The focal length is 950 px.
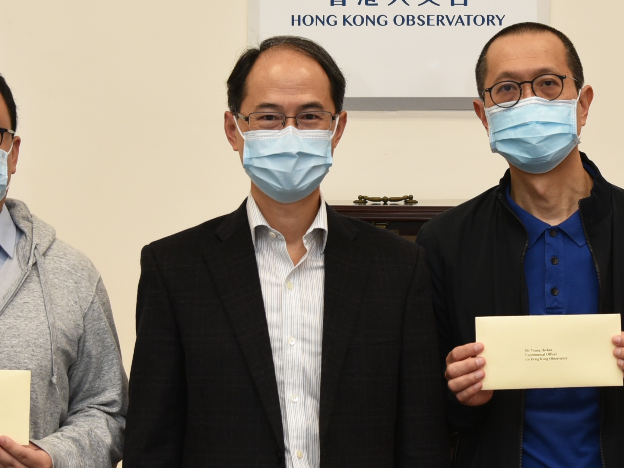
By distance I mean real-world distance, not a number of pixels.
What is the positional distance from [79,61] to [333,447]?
214cm

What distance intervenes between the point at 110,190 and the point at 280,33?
2.74 ft

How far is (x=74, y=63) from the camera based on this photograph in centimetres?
349

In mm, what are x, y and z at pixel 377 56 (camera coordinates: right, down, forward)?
(237, -635, 3385)

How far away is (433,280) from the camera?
2.09 metres

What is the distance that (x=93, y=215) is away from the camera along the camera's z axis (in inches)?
138

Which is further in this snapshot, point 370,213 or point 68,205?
point 68,205

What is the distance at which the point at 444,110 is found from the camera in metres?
3.38

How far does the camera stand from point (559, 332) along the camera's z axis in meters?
1.82

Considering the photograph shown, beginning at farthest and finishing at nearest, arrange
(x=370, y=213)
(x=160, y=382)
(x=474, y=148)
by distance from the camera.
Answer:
(x=474, y=148) → (x=370, y=213) → (x=160, y=382)

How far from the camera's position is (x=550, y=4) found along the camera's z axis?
3.34 metres

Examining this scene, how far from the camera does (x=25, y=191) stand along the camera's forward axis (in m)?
3.52

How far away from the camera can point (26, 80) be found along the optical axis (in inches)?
138

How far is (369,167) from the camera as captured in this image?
11.1ft

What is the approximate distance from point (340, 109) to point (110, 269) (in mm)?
1707

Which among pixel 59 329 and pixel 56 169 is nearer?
pixel 59 329

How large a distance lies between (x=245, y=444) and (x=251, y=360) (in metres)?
0.16

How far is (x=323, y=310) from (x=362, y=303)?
0.08 m

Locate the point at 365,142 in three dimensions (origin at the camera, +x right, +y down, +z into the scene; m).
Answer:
(0.19, -0.33, 3.40)

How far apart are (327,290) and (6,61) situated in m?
2.11

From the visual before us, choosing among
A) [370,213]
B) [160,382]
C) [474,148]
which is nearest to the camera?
[160,382]

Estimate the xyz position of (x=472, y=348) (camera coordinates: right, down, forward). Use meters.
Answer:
(0.32, 0.23, 1.86)

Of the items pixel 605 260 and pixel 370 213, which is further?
pixel 370 213
